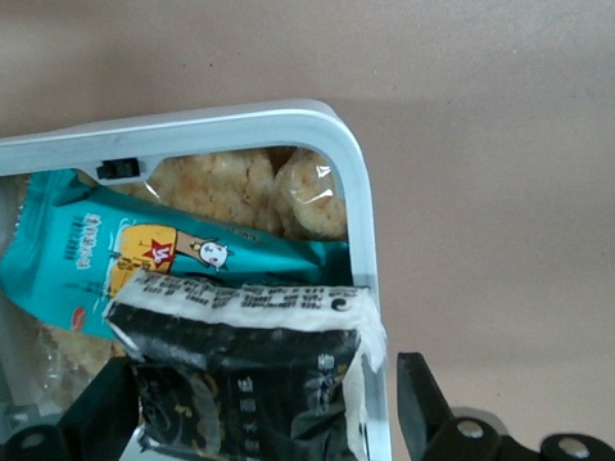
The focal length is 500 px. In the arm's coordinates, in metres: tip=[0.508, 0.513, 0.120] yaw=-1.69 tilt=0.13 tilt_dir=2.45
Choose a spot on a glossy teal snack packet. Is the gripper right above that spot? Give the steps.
Glossy teal snack packet: at (82, 239)
Spot straight below the gripper: (268, 367)
Gap right in the image ≈ -0.061 m
Gap up in the image ≈ 0.042 m
Image right, in the arm's axes = (cos(yaw), sin(yaw)) = (cos(-1.69), sin(-1.69)) = (-0.119, -0.993)
Image up, in the arm's axes = (-sin(yaw), cos(yaw)) = (0.993, -0.119)
Move = gap right × image right + gap up × image up = -0.061 × (-0.119, -0.993) + 0.042 × (0.993, -0.119) = (0.049, 0.056) m
New position = tip + move = (0.508, 0.513) + (0.049, 0.056) = (0.557, 0.569) m
Length of the move = √(0.049² + 0.056²) = 0.074 m
Lined up (within 0.02 m)? 0.074 ≥ 0.02, so no
